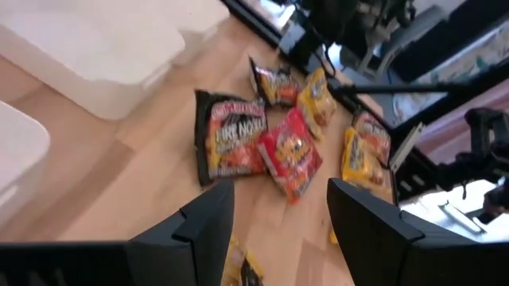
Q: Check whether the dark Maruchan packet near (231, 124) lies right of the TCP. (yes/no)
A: no
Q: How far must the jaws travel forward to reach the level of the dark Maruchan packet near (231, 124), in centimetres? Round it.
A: 26 cm
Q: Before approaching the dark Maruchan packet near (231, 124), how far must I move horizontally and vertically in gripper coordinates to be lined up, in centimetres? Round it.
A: left by 5 cm and down by 4 cm
